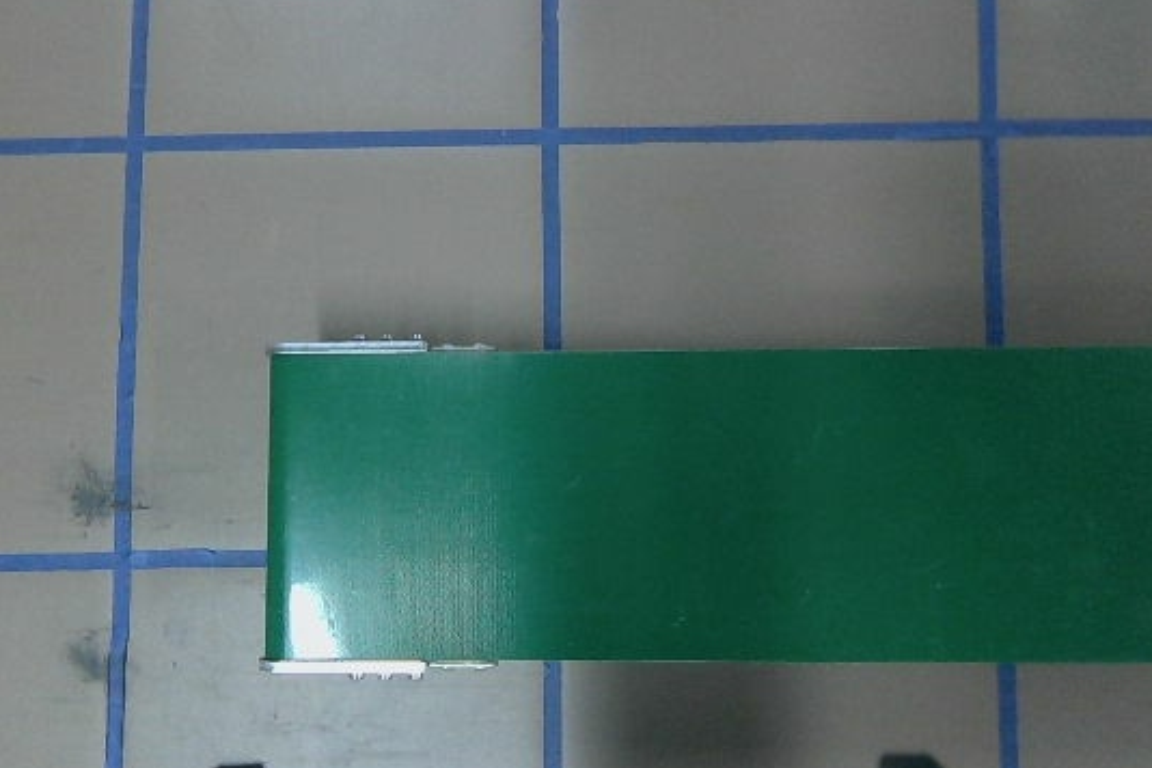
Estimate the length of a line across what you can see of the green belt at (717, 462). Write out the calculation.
True span: about 14.7 cm
Edges: (717, 353), (719, 659)
Apparent span = sqrt((719 - 717)^2 + (659 - 353)^2) = 306 px
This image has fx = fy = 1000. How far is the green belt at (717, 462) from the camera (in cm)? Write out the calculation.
Distance = focal length * true span / apparent span = 1000 * 14.7 / 306 = 48.0 cm
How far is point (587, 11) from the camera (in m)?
0.58
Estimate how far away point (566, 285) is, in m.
0.57
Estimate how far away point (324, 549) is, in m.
0.49
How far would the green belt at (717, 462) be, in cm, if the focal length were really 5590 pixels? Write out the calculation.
Distance = focal length * true span / apparent span = 5590 * 14.7 / 306 = 268.5 cm
